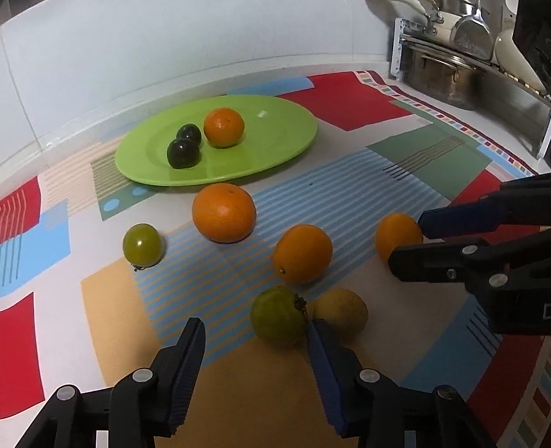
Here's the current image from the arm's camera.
### quick q: the yellowish fruit seen at [340, 314] farther from cam than the small green fruit seen at [143, 244]?
No

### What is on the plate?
Two dark round fruits and an orange one are on the plate.

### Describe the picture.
Black gripper fingers reach over small round fruits on a colourful patterned surface, with a plate holding more fruits behind and metal cookware at the upper right.

### Need the closer of point [227, 203] and the steel pot seen at [439, 74] to the camera.
Point [227, 203] is in front.

### Report the depth value at the green plate seen at [271, 151]. Measure in metres.
0.243 metres or so.

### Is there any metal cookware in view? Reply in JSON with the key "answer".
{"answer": "yes"}

